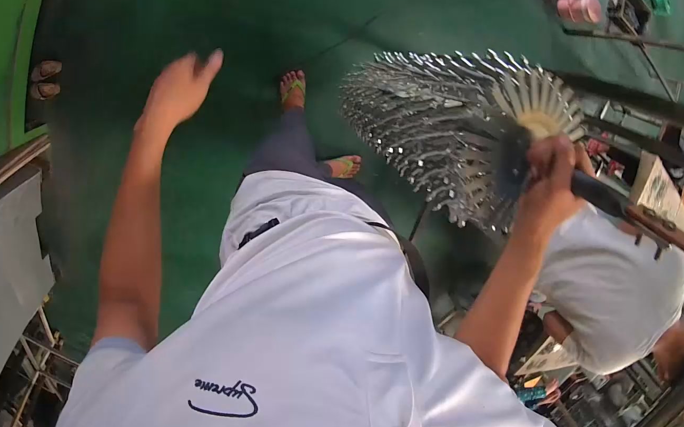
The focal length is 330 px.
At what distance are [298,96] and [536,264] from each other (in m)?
1.155

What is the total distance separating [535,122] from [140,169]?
0.471 m

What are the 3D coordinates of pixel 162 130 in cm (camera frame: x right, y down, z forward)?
(-22.3, -9.7, 34.7)

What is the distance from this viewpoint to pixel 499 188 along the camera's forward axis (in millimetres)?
364

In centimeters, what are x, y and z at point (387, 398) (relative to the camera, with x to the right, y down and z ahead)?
(2.7, 11.5, 17.5)

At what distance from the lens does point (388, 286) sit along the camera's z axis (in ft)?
0.994

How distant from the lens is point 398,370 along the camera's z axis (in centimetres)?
19.9

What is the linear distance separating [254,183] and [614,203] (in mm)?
467

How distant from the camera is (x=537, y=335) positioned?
52.38 inches

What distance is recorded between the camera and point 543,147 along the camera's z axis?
0.963ft

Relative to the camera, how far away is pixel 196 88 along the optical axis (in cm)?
38.3

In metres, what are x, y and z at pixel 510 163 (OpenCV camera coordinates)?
(0.205, -0.057, 0.355)

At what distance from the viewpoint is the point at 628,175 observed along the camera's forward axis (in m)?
1.603

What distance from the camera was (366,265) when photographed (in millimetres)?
327

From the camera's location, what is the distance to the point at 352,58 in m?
1.305

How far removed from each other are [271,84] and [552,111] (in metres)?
1.166
